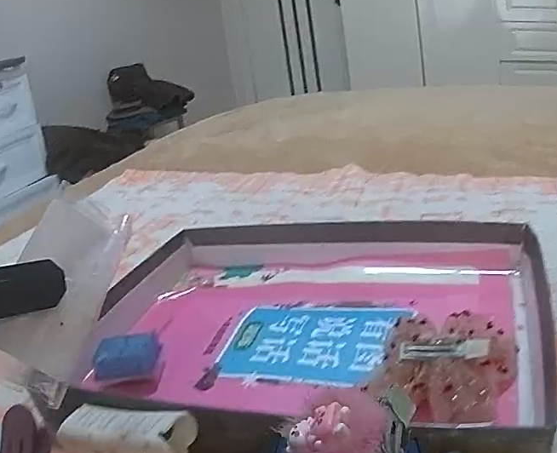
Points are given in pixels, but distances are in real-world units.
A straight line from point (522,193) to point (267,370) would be 38 cm long.
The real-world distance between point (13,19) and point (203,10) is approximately 154 cm.
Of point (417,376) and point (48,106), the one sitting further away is point (48,106).
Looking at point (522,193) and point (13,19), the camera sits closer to point (522,193).
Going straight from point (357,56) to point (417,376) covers 266 cm.
